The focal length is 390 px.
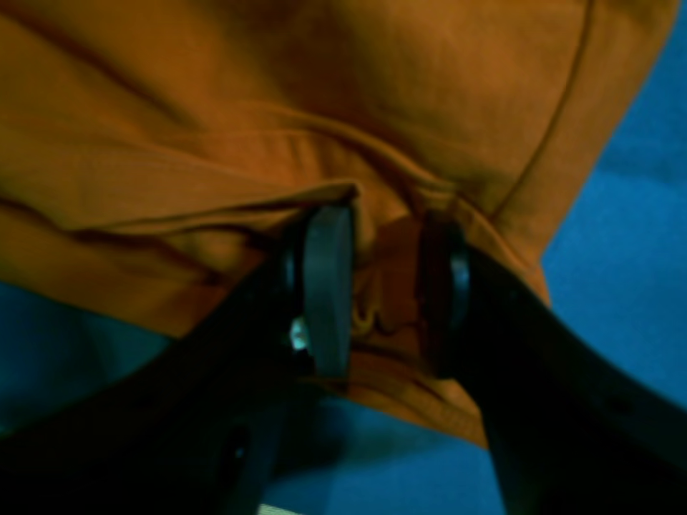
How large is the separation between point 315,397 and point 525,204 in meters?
0.105

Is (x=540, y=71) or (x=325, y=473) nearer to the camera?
(x=540, y=71)

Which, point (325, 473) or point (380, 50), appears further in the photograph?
point (325, 473)

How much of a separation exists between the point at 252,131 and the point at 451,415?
0.104m

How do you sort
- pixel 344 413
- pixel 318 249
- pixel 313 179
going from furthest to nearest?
pixel 344 413
pixel 313 179
pixel 318 249

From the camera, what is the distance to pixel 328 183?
110 mm

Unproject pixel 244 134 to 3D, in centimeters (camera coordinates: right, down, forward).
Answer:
(-2.8, -3.5, 11.5)

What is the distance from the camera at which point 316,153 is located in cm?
11.2

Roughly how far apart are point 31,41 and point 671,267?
205 mm

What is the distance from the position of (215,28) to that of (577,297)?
0.136m

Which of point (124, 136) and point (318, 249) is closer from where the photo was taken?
point (318, 249)

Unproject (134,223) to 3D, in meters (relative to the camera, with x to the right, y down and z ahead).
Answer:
(-0.059, -0.010, 0.119)

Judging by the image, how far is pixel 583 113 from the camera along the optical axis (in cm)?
9.5

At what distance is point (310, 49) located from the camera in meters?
0.103

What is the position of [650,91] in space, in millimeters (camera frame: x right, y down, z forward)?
(92, -50, 108)

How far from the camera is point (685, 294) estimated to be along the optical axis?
0.386 ft

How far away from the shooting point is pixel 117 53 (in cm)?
11.1

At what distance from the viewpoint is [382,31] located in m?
0.100

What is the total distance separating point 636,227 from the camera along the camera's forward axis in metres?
0.117

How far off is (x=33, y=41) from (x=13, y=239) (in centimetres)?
6.0

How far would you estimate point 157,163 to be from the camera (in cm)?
11.5

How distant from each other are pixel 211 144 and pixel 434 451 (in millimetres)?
134

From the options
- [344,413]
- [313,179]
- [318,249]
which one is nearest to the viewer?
[318,249]
